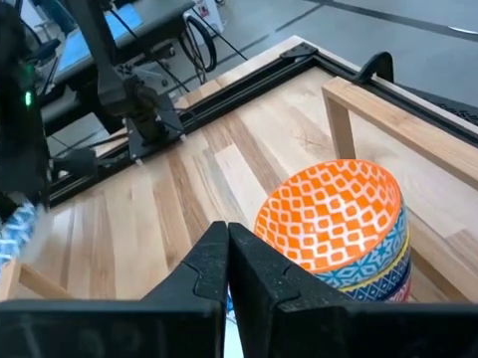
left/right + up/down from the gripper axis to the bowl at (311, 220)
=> 9.2 cm to the right, 8.0 cm down
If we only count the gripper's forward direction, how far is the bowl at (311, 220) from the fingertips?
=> 16.4 cm
